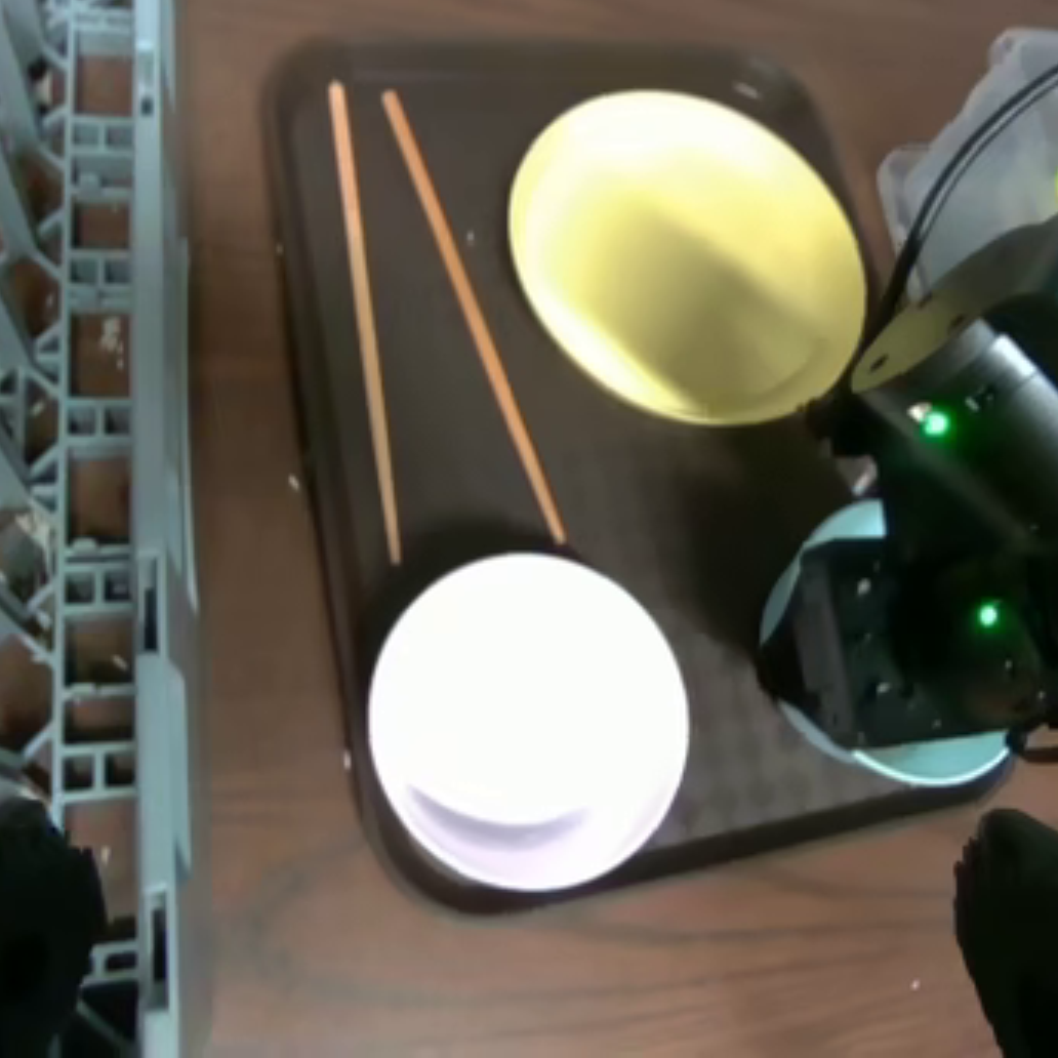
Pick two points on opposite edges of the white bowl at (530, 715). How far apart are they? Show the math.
True size ~ 12.0 cm
Edge pixels: (527, 555), (527, 890)
Size in the image = 890 - 555 = 335 px
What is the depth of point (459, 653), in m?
0.397
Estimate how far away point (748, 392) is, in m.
0.481
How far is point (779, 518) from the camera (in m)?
0.468
